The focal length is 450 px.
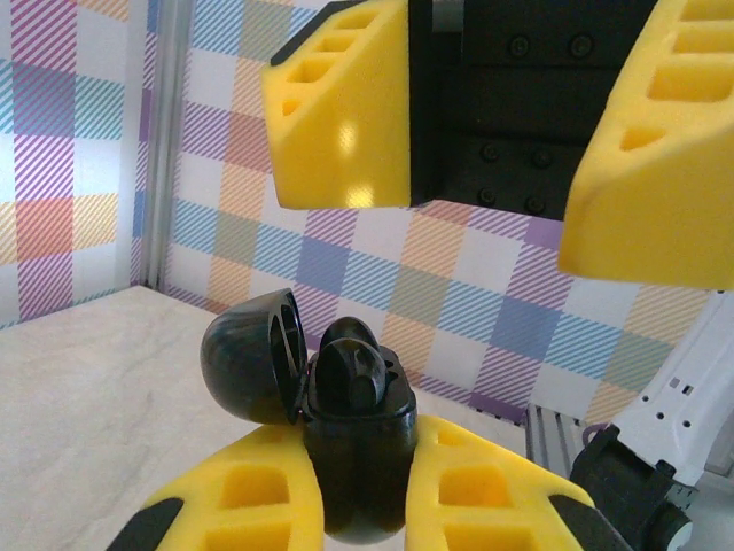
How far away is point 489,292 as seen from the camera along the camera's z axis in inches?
28.25

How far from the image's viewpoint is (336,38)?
0.354 feet

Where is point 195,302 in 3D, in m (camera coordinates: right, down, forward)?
(-0.327, 0.050, 0.893)

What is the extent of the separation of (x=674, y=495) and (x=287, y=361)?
1.343 ft

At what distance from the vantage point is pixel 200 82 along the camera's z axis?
78.1 cm

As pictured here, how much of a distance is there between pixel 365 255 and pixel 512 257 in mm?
237

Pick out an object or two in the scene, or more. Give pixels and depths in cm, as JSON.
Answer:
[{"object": "black charging case", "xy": [356, 448], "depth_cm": 6.9}]

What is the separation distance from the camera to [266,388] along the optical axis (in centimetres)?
7.0

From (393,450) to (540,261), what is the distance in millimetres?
672

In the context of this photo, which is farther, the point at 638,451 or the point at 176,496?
the point at 638,451

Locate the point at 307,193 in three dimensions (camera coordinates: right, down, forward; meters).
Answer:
(-0.011, -0.018, 0.095)

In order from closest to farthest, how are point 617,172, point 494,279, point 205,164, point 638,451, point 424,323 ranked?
point 617,172, point 638,451, point 494,279, point 424,323, point 205,164

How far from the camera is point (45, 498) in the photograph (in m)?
0.384

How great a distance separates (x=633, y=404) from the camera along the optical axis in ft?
1.265

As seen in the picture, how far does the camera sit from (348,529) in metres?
0.075

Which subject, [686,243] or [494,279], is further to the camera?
[494,279]

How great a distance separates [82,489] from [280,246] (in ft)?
1.610

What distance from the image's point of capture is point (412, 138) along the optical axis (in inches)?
5.16
